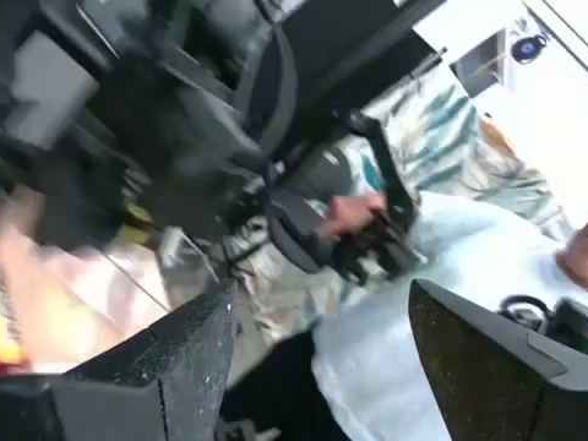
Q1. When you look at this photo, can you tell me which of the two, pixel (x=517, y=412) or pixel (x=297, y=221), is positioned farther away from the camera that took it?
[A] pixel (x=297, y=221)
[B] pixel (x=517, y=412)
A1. [A] pixel (x=297, y=221)

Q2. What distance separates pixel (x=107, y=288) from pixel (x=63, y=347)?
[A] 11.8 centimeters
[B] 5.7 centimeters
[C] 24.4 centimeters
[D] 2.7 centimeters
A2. [A] 11.8 centimeters

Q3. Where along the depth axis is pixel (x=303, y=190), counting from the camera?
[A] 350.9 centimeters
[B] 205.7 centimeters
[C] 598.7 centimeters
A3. [B] 205.7 centimeters

